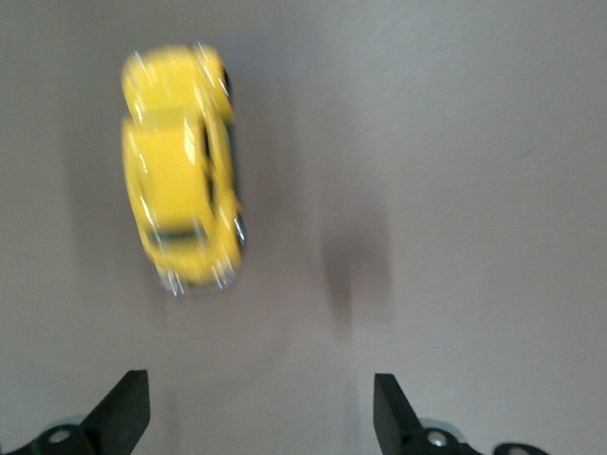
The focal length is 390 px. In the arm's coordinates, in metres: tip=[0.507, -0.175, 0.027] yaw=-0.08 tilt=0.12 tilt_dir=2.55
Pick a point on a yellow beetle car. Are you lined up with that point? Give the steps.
Yellow beetle car: pixel (180, 168)
Where the gripper would land: (275, 354)
Offset right in the picture ≈ -0.029 m
Offset up in the picture ≈ 0.089 m
Picture right, in the arm's axes = (cos(yaw), sin(yaw)) = (cos(-0.08), sin(-0.08)) = (0.997, -0.080)
Picture up, in the arm's axes = (-sin(yaw), cos(yaw)) = (0.080, 0.997)
Move = offset right × picture right + offset up × picture up = -0.029 × (0.997, -0.080) + 0.089 × (0.080, 0.997) = (-0.022, 0.091) m
New position = tip + move = (0.507, -0.175) + (-0.022, 0.091) = (0.485, -0.084) m
Distance to move = √((-0.022)² + 0.091²) = 0.094 m
Lined up (within 0.02 m)? 0.094 ≥ 0.02, so no
